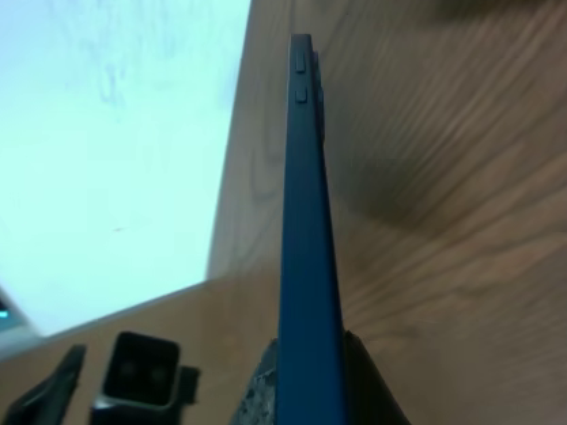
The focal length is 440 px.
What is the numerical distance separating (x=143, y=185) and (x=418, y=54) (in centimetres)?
45.6

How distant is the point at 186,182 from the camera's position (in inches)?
26.27

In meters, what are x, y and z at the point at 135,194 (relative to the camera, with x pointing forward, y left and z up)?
(0.636, 0.210, 0.025)

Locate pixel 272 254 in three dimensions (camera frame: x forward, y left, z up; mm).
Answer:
(591, 14, -56)

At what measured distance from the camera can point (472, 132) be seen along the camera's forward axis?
245 mm

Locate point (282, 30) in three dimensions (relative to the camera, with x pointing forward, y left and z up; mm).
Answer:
(409, 1, 169)

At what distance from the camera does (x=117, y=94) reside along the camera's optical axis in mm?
471

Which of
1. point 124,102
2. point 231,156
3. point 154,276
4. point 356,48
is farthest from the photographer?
point 154,276

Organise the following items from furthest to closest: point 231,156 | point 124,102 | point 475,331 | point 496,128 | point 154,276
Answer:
point 154,276
point 231,156
point 124,102
point 475,331
point 496,128

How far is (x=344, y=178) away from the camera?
38.2 cm

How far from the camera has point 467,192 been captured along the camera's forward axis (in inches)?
10.28

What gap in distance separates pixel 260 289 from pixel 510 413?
44.9cm

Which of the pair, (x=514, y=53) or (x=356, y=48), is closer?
(x=514, y=53)

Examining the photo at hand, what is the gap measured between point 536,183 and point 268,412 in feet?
0.668

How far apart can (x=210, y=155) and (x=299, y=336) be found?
581 mm

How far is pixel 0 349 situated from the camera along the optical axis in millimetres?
863

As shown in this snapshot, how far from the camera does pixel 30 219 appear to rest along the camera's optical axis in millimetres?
585

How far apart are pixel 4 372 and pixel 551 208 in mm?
958

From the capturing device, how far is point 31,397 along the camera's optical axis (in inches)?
7.35

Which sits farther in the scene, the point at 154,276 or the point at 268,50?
the point at 154,276

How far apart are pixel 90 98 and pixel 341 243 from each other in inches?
11.73

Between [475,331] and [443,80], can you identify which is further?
[475,331]

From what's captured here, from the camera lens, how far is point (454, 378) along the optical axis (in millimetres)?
317
